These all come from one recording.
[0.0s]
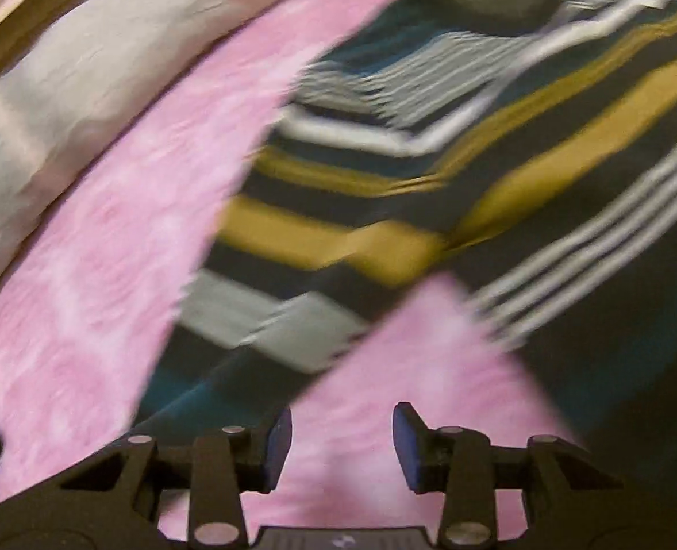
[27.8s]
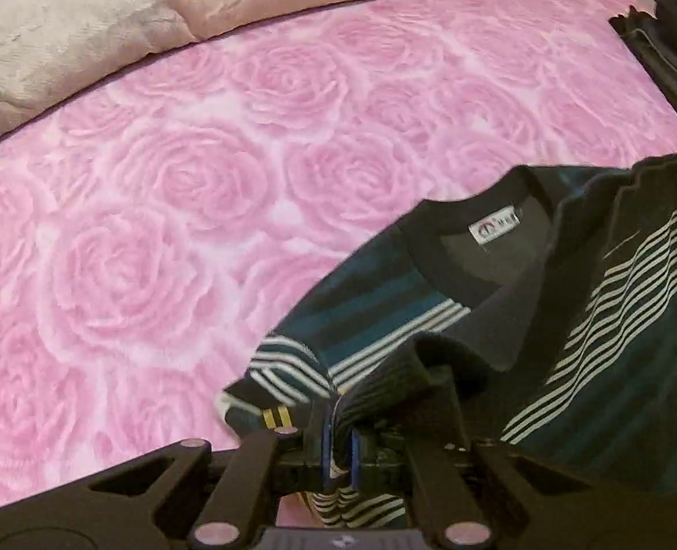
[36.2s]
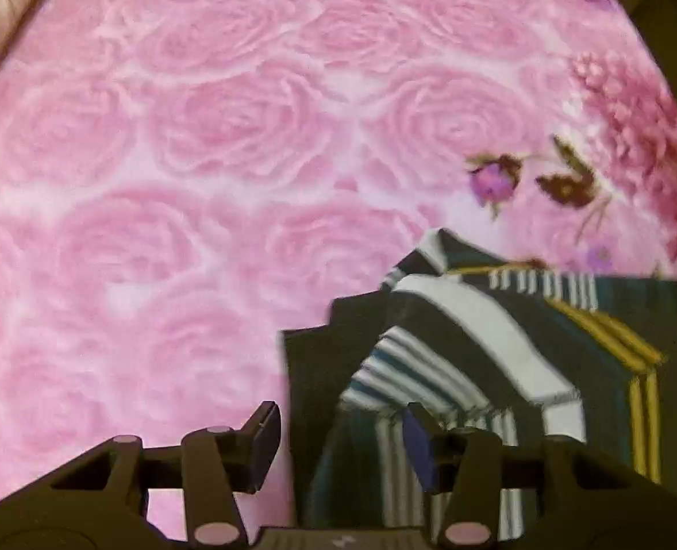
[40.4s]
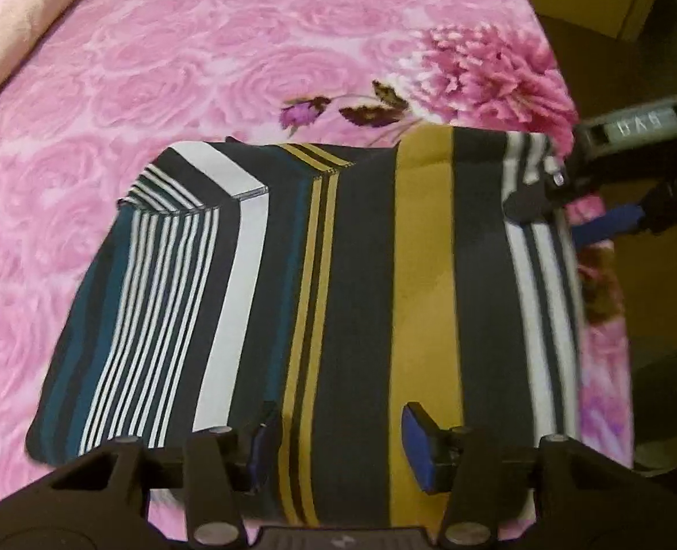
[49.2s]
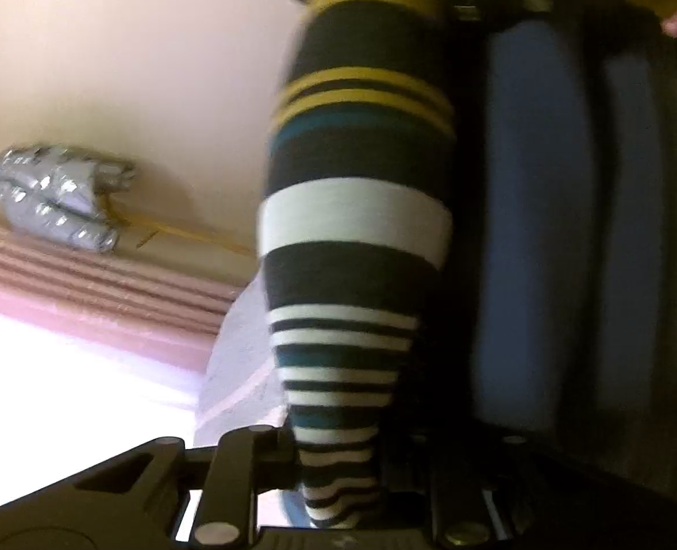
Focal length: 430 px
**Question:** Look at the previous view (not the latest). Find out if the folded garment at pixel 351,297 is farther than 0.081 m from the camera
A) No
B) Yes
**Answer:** B

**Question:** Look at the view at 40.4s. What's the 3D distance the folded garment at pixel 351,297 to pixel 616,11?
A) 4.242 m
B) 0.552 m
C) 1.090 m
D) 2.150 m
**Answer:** D

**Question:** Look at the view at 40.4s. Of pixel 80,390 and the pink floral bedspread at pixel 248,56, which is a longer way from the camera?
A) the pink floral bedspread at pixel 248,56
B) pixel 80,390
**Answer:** A

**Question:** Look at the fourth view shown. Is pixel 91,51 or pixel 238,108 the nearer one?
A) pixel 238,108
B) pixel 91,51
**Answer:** A

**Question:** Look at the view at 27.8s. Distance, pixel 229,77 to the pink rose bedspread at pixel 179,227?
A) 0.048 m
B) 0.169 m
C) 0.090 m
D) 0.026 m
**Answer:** B

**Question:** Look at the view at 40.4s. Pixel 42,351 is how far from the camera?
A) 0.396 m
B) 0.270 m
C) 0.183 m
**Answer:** B

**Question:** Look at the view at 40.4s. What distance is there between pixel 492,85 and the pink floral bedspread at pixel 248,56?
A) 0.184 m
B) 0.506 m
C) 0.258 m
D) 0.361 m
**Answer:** C

